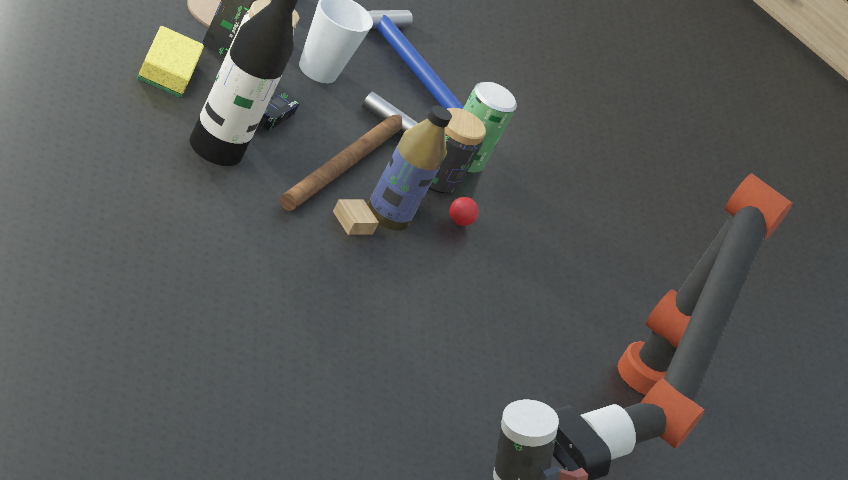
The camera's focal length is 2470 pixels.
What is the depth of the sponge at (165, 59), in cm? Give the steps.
Real size ≈ 6.4 cm
Edges: (149, 52), (192, 71)
Apparent size = √((192 - 149)² + (71 - 52)²) = 47 px
Distance = focal length · real size / apparent size = 2470 · 6.4 / 47 = 336.3 cm
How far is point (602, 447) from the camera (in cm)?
293.8
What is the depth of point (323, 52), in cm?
353.4
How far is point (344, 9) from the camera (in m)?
3.573
